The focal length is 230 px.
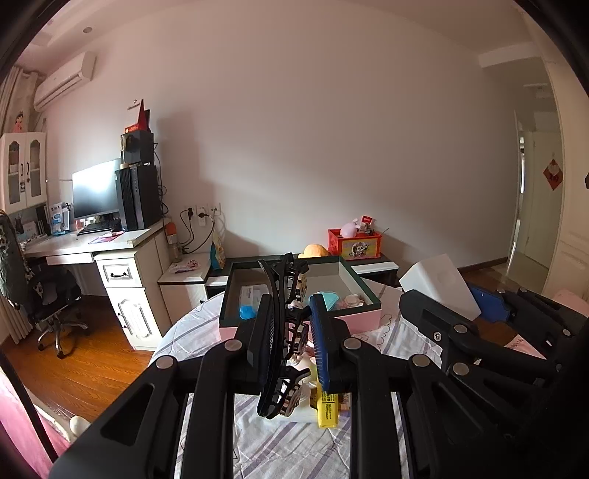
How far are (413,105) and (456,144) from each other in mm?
592

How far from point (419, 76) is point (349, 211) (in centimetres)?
143.2

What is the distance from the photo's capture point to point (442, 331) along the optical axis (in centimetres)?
8.5

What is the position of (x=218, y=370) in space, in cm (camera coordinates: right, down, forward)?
(-2.3, 4.1, 6.3)

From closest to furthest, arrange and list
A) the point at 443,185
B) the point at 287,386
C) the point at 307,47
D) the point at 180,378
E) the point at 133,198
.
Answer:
the point at 180,378
the point at 287,386
the point at 133,198
the point at 307,47
the point at 443,185

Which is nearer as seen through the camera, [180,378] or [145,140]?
[180,378]

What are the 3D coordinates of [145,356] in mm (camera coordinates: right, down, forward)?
(-903, 711, 1078)

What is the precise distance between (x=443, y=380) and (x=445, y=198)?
2.157m

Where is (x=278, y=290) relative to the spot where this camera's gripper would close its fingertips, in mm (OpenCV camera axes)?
(-6, -9, -7)

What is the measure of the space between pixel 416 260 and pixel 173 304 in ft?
6.343

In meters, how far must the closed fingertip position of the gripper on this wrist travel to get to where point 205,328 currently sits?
0.332

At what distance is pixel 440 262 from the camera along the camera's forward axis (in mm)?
123

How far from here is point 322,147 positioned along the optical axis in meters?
1.433

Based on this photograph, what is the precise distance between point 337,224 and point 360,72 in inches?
47.52

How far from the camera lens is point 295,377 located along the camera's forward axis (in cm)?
9.4

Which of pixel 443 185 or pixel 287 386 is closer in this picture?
pixel 287 386

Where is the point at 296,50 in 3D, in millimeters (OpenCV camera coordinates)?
(49, -1378, 1195)

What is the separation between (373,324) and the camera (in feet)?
1.234

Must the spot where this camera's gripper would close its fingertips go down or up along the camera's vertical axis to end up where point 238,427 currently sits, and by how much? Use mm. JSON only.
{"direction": "down", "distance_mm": 191}

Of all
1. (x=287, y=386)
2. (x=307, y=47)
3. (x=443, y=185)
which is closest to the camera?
(x=287, y=386)

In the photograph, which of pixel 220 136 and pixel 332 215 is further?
pixel 332 215

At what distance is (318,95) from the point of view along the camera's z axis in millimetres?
1324

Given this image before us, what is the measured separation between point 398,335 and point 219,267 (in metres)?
1.202

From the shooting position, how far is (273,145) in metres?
1.388

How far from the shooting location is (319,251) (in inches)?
52.48

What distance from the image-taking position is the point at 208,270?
131.7cm

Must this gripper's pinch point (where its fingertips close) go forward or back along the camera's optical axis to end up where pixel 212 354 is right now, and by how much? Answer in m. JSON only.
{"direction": "back", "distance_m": 0.060}
